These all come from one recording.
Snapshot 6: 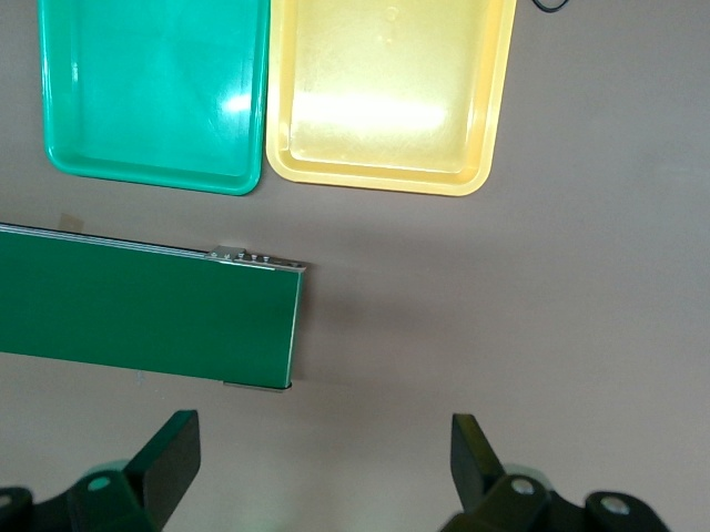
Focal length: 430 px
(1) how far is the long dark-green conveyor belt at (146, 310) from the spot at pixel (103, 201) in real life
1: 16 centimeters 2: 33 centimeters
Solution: 1
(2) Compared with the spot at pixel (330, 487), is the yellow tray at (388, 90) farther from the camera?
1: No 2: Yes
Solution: 1
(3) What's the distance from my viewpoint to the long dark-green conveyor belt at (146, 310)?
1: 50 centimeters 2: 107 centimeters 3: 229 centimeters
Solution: 1
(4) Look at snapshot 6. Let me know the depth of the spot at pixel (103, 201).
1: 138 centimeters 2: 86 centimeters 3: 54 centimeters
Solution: 3
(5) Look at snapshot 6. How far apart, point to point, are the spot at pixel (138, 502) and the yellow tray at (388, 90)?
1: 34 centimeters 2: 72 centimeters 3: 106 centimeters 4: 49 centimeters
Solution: 4
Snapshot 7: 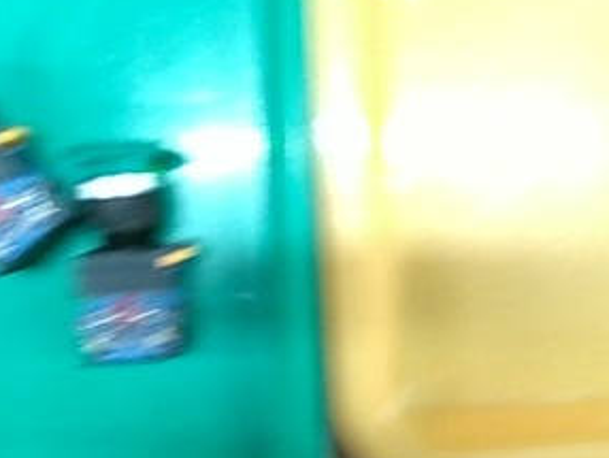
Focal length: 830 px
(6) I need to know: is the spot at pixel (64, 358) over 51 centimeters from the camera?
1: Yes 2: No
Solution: 2
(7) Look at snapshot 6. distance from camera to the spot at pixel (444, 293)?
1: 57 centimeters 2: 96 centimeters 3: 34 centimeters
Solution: 1
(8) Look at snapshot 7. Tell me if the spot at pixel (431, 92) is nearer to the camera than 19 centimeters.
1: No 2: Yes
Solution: 1
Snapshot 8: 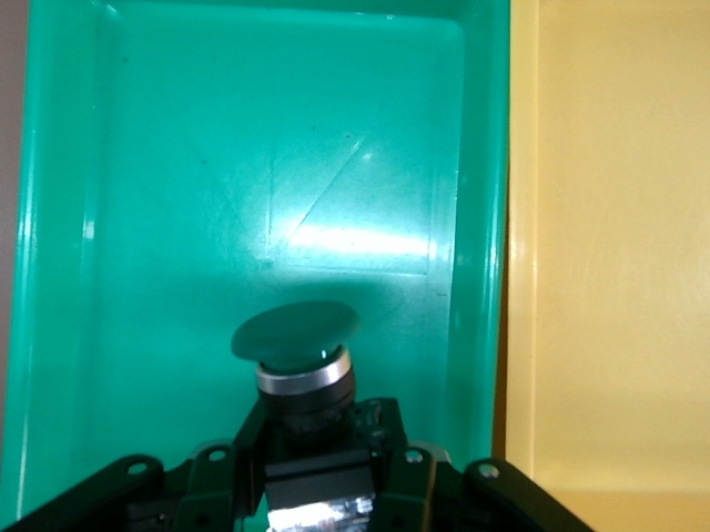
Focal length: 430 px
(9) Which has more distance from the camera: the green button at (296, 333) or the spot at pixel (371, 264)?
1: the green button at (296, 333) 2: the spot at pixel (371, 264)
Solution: 2
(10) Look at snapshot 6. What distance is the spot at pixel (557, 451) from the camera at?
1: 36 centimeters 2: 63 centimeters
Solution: 2
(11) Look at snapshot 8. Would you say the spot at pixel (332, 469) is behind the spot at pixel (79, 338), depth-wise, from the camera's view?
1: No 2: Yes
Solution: 1
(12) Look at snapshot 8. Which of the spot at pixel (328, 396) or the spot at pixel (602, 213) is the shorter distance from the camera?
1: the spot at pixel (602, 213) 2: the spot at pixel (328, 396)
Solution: 2
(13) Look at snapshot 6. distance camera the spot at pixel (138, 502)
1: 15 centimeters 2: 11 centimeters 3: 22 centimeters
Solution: 2
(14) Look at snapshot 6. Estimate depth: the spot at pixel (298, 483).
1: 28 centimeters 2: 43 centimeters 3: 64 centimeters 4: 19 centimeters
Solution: 3
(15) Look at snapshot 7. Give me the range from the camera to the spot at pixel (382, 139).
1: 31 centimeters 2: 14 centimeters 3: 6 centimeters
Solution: 1
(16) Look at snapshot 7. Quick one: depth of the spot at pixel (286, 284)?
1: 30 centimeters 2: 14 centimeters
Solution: 1
